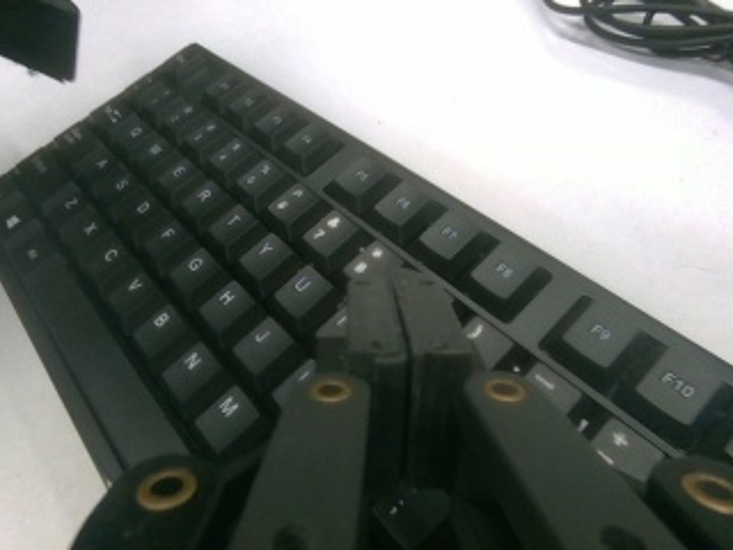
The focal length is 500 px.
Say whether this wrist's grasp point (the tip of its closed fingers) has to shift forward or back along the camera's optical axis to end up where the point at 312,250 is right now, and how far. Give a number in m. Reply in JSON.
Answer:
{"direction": "forward", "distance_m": 0.039}

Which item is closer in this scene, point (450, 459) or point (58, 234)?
point (450, 459)

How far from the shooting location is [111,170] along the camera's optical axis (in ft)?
0.627

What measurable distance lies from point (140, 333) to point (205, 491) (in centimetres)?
10.4

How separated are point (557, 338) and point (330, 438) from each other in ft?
0.267

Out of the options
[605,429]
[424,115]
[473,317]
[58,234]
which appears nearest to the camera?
[605,429]

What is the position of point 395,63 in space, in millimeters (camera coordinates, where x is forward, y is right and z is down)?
(233, 13, -99)

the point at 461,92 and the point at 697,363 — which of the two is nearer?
the point at 697,363

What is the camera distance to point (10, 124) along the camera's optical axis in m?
0.257

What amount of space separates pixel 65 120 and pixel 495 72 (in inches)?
8.50

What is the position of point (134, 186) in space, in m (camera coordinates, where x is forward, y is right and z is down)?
(0.183, -0.088, -0.033)

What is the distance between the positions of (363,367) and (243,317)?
0.074 metres

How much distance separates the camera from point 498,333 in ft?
0.414

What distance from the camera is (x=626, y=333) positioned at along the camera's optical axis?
0.121 metres

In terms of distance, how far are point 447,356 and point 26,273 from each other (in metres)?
0.164

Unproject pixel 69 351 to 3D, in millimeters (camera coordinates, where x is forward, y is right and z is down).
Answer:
(150, -92, 24)

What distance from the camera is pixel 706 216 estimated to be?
0.532 feet

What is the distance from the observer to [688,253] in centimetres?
15.6

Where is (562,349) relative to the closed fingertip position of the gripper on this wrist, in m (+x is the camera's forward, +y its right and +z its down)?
(0.010, 0.043, 0.011)

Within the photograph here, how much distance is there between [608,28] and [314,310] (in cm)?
18.1

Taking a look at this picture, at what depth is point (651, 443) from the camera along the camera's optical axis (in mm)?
109

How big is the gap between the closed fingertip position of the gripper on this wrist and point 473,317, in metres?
0.031

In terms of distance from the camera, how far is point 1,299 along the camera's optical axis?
18.9cm

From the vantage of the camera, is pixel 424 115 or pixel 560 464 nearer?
pixel 560 464

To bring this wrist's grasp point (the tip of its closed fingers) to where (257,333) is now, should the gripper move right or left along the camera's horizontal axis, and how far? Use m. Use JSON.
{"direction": "left", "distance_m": 0.034}

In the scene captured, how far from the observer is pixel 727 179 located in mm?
168

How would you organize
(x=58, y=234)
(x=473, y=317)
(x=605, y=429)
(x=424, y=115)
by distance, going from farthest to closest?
(x=424, y=115)
(x=58, y=234)
(x=473, y=317)
(x=605, y=429)
